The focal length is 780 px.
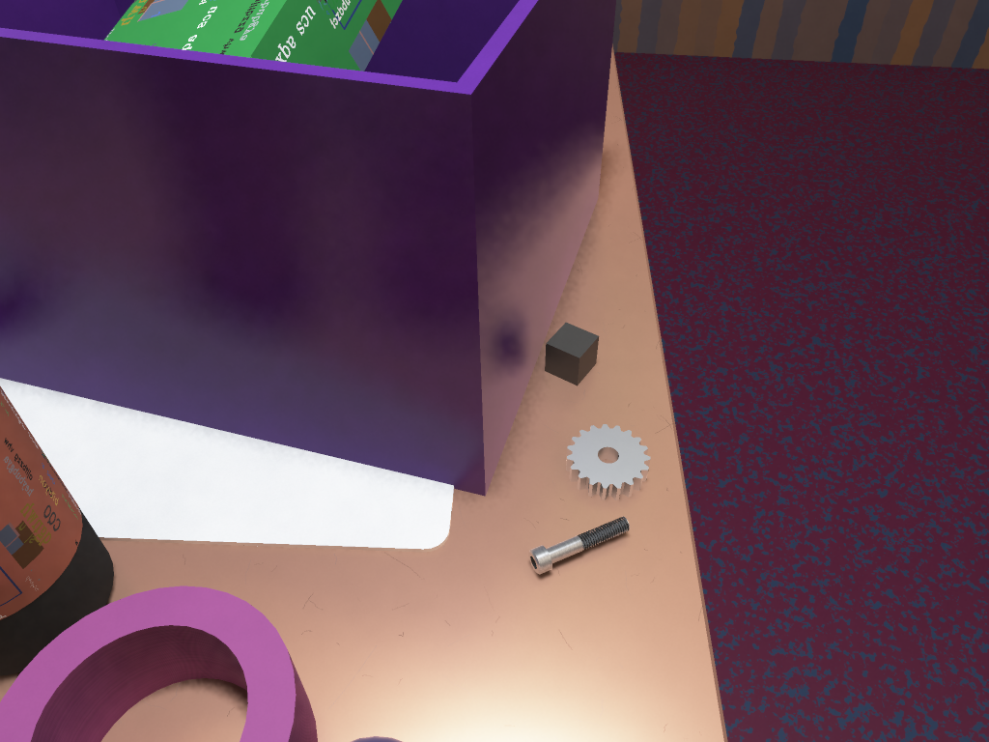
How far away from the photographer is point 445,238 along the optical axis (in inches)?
11.87

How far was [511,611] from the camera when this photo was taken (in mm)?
365

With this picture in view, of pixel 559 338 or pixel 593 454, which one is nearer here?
pixel 593 454

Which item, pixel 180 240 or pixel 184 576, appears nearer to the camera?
pixel 180 240

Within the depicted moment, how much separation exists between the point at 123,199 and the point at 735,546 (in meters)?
1.128

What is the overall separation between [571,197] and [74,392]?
32.2cm

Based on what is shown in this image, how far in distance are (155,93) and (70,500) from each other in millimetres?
179

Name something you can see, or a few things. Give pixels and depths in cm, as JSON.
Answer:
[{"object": "bolt", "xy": [575, 544], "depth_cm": 37.9}, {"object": "gear", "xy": [606, 473], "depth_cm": 40.8}]

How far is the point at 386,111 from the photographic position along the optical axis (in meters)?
0.271

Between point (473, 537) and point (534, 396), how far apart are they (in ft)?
0.339

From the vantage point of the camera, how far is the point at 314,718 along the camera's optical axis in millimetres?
328

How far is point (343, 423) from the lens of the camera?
0.404 metres

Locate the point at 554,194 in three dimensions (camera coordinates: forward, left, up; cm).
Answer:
(43.5, -3.4, 9.8)

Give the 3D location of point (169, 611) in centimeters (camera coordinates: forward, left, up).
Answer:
(31.4, 13.1, -9.7)

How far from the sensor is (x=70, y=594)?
341mm

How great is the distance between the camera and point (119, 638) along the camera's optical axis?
0.307 metres

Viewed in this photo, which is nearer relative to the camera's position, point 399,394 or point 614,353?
point 399,394

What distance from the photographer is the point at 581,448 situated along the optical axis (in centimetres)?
42.0
